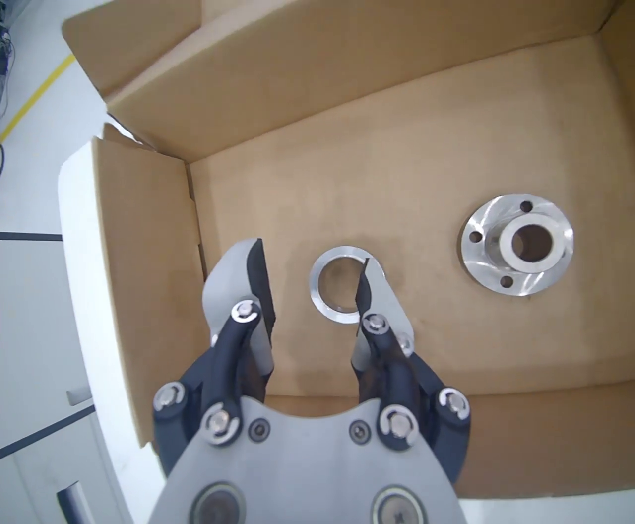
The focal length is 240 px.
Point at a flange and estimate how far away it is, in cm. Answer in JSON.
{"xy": [545, 277], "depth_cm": 12.2}
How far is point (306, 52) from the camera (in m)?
0.127
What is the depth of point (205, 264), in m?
0.200
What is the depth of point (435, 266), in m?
0.145
